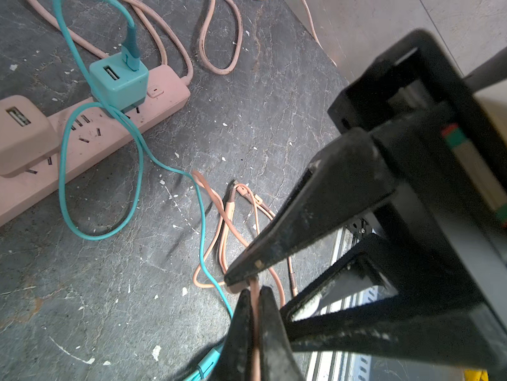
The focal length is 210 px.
Which one, the pink power strip or the teal charger, is not the rightmost of the two?
=> the pink power strip
If the pink power strip had been mistakenly moved to exactly where the teal charger is, which way would it need to go back in the image, right or left?
=> left
Cropping slivers off the image's lower edge, which object is lost sooner, the pink power strip or the teal charger?
=> the pink power strip
Discarding the one that sits higher in the picture, which of the teal charger or the pink power strip is kept?
=> the pink power strip
